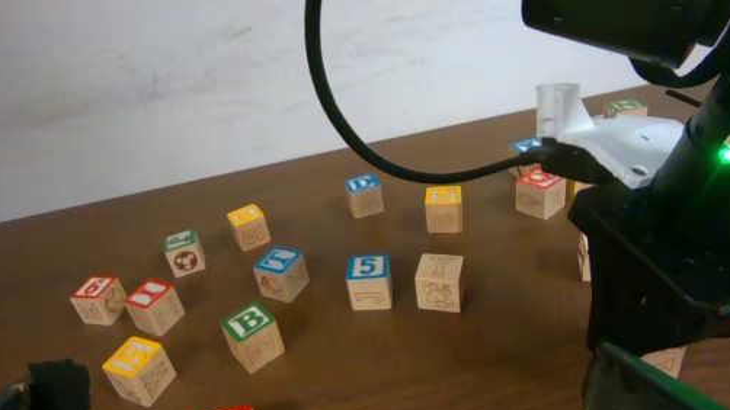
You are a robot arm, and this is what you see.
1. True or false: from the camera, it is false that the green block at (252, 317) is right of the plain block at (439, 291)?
True.
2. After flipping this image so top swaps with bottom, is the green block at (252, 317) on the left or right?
Left.
